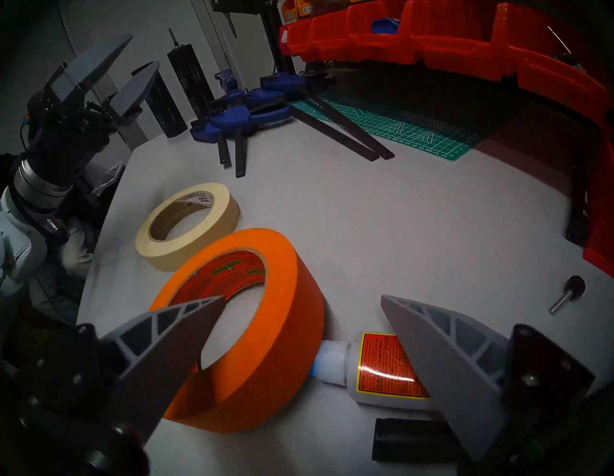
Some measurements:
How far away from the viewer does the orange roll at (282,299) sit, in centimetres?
Roughly 10.5 centimetres
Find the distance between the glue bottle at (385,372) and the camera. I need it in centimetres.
Roughly 10.1 centimetres
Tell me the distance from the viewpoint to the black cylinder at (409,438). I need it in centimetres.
Roughly 8.4 centimetres
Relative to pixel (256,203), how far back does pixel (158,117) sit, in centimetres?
Roughly 29.8 centimetres
